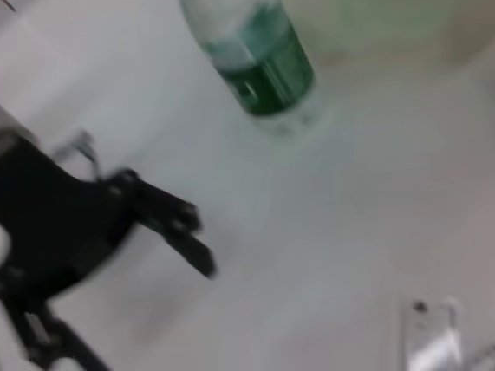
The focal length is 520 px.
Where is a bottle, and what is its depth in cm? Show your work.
Location: (234, 13)
Edges: (209, 57), (288, 17)
Apparent size = √((288 - 209)² + (57 - 17)²) = 89 px
Real size ≈ 5.7 cm
Distance = focal length · real size / apparent size = 520 · 5.7 / 89 = 33.3 cm
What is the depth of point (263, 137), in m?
0.40
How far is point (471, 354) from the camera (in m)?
0.26
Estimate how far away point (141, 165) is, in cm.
44.3
